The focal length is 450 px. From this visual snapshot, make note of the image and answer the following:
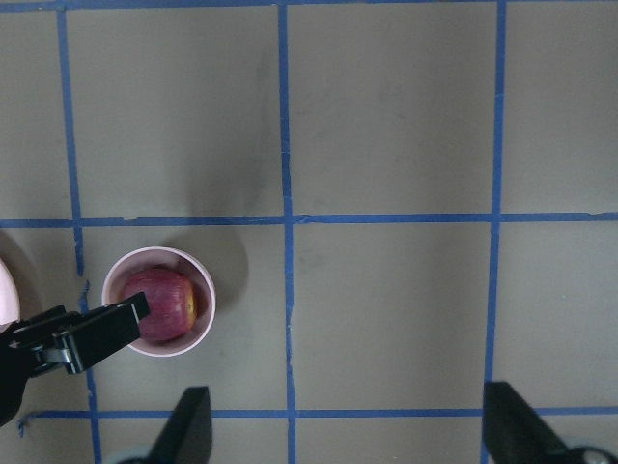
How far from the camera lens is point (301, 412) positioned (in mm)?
545

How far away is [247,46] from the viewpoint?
484 mm

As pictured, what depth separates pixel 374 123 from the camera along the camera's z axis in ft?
1.62

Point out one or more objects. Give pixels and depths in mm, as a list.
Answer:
- apple (161, 304): 465 mm

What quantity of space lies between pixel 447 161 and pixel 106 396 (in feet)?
1.61

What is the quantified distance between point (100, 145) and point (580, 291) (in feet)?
1.88

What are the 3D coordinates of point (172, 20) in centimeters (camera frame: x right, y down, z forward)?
(-14.8, -22.8, 48.1)

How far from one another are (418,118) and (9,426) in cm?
61.7

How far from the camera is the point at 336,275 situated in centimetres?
51.9

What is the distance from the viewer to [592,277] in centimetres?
51.6

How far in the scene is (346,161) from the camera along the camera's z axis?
0.50 metres

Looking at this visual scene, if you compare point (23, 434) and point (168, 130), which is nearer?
point (168, 130)

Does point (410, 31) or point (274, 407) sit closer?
point (410, 31)

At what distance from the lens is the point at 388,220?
0.51m

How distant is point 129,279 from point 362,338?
27.0 centimetres

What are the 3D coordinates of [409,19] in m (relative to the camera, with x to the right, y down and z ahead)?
(0.106, -0.228, 0.477)

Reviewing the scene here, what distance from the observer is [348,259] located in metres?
0.52
